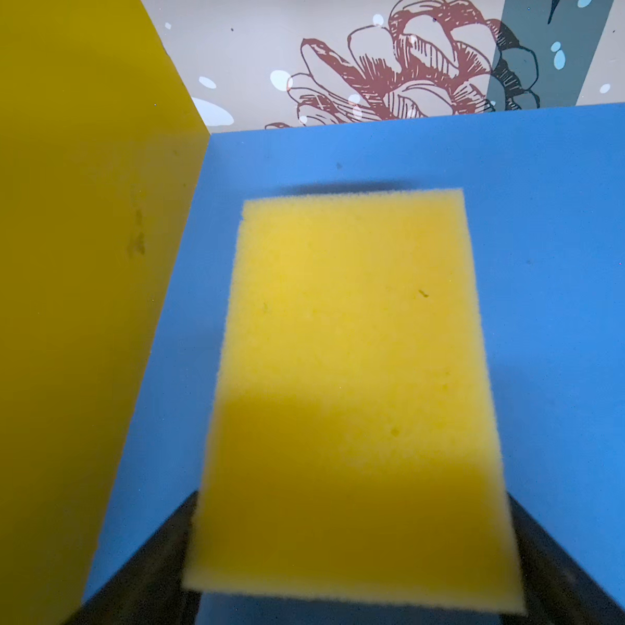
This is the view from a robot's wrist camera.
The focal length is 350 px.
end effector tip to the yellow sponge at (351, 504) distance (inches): 0.9
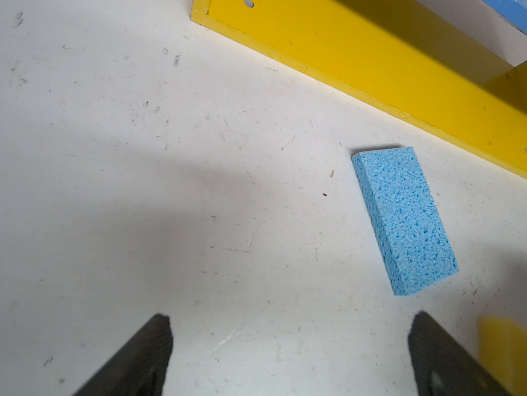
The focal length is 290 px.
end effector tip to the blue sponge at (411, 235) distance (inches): 7.8
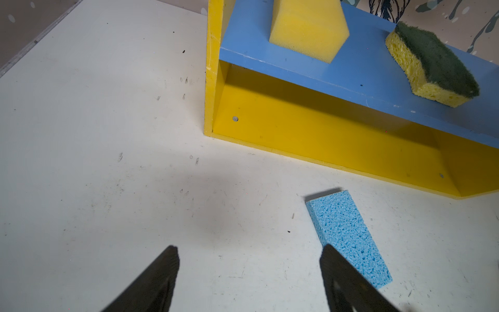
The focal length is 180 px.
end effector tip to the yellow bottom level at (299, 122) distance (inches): 10.5
